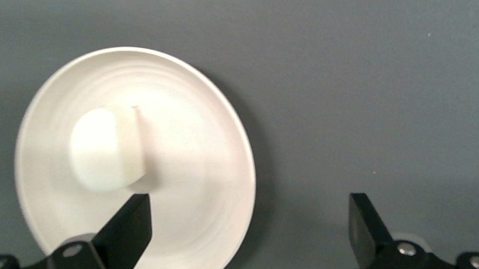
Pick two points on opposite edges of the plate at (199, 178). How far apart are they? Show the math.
True size ≈ 19.6 cm
Edge pixels: (26, 114), (249, 223)
Size in the image = √((249 - 26)² + (223 - 114)²) = 248 px
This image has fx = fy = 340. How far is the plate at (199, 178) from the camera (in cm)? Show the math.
Depth = focal length × true size / size in the image = 340 × 19.6 / 248 = 26.9 cm
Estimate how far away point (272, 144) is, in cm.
26.7
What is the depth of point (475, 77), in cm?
24.2
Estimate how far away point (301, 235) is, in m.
0.267
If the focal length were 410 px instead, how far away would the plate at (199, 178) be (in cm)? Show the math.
Depth = focal length × true size / size in the image = 410 × 19.6 / 248 = 32.4 cm
